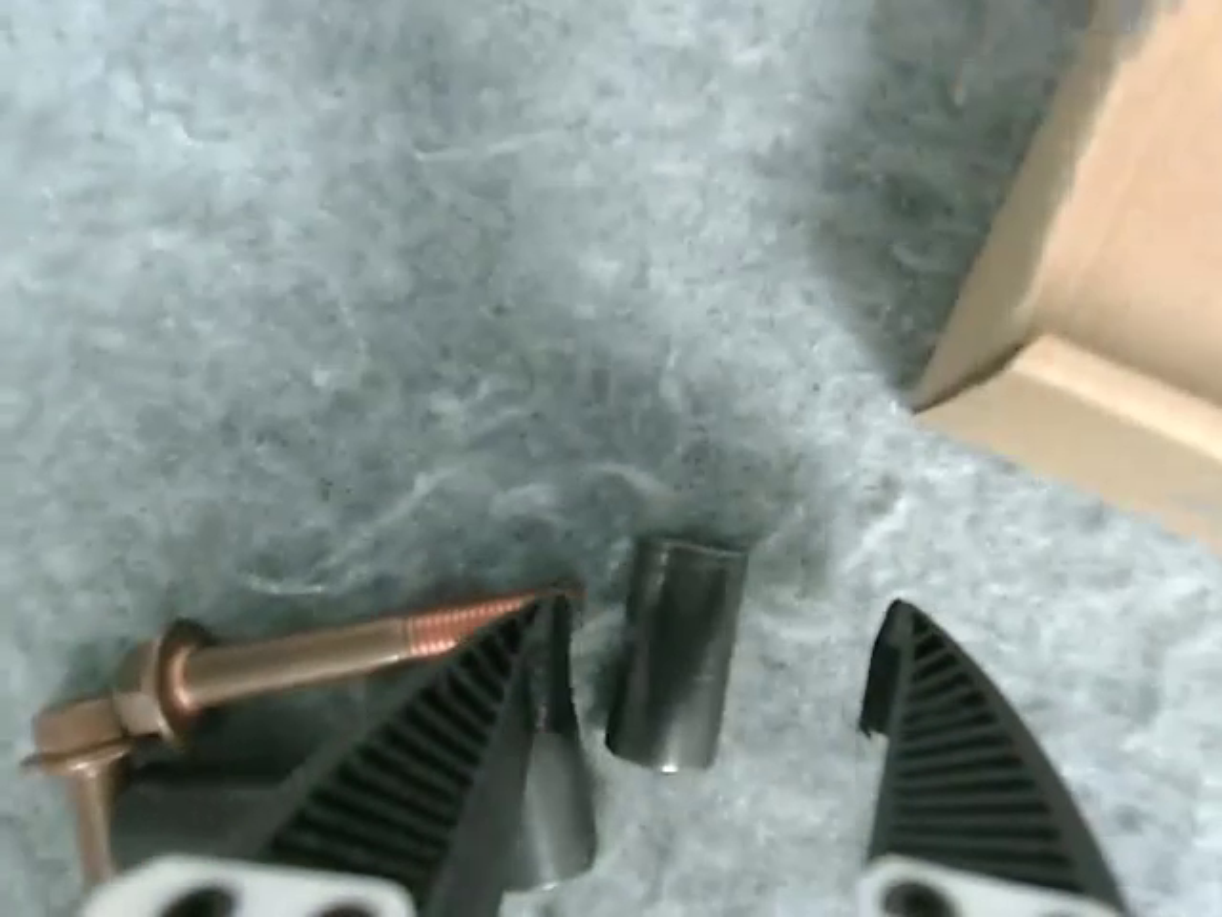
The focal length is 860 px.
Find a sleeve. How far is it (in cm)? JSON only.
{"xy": [678, 652], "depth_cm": 12.9}
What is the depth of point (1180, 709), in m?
0.134
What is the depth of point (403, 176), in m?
0.153
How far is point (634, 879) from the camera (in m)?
0.140
